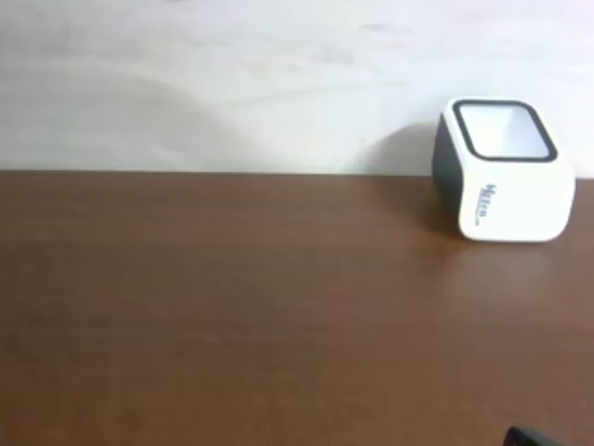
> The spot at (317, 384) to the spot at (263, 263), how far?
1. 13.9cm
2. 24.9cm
1
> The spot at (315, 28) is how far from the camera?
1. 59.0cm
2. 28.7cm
1
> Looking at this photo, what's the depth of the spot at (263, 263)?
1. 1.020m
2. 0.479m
2
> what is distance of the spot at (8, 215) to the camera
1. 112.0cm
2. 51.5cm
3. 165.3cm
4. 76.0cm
2
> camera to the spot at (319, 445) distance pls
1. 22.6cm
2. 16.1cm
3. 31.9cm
3
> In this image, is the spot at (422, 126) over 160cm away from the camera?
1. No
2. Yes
1
